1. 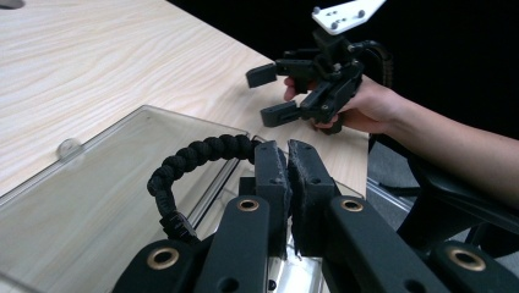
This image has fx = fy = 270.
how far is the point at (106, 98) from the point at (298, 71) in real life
9.2 inches
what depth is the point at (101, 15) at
15.4 inches
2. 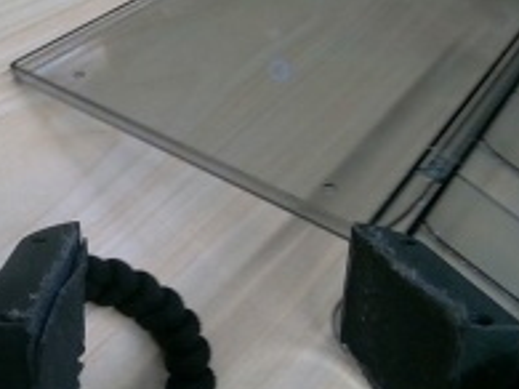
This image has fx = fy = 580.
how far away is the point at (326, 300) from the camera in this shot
6.9 inches
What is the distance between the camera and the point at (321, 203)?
7.7 inches
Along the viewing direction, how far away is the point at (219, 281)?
6.5 inches
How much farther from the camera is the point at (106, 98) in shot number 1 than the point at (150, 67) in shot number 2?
2.9 inches
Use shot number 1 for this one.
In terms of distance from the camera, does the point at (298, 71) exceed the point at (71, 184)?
yes
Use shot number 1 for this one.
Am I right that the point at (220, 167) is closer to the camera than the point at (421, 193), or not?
yes
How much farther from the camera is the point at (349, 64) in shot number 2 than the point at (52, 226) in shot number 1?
2.6 inches
